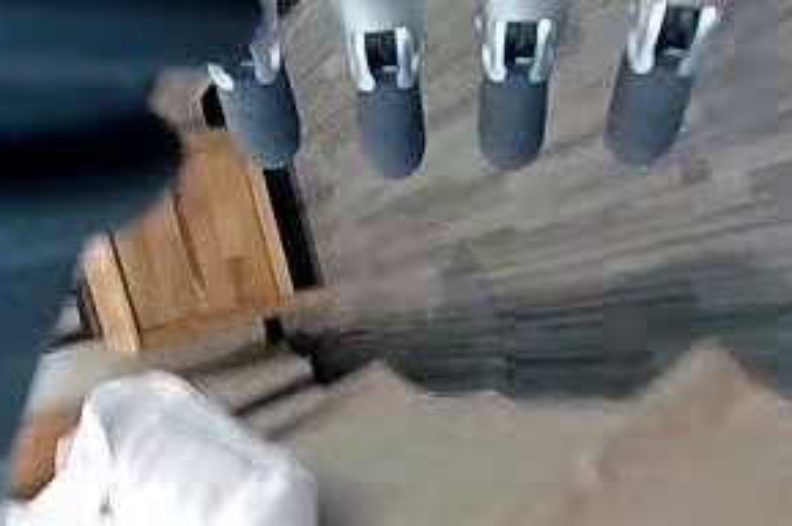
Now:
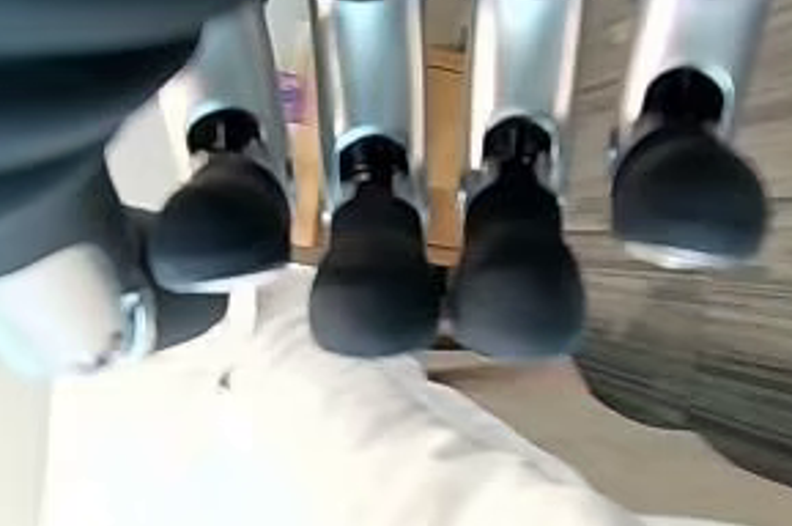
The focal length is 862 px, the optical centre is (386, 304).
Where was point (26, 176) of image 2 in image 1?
on the gripper
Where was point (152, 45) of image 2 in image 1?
on the gripper
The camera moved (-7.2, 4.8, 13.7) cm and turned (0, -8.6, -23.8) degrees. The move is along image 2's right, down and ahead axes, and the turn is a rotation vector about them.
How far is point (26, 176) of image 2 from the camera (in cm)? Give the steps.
Same point in image 1: it moves with the camera, so can't triangulate
Estimated depth ≈ 8.7 cm
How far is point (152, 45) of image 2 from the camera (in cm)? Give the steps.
Same point in image 1: it moves with the camera, so can't triangulate
Estimated depth ≈ 7.6 cm
